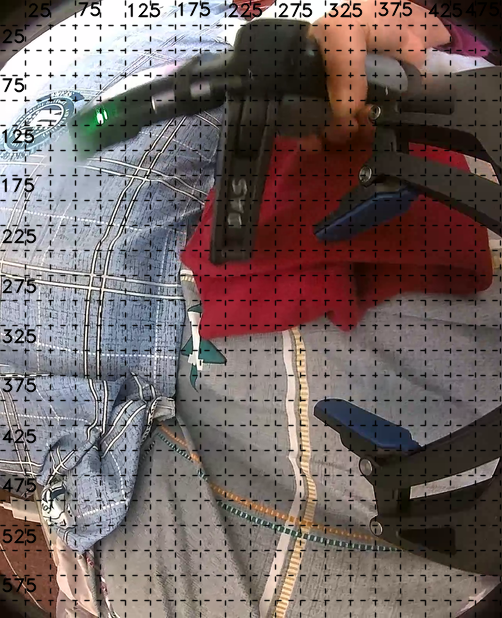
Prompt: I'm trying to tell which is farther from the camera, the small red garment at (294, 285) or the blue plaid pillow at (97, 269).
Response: The blue plaid pillow.

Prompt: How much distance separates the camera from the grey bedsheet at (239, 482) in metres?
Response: ~0.15 m.

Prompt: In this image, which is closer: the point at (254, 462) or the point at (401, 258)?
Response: The point at (401, 258).

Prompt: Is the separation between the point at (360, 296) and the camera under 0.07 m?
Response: Nope.

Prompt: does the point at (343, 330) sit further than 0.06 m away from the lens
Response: Yep.

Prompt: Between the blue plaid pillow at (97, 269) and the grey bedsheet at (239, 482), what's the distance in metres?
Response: ~0.25 m.

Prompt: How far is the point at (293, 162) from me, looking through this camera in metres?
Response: ~0.13 m.

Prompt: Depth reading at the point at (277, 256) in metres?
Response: ~0.13 m.

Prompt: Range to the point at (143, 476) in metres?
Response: ~0.16 m.

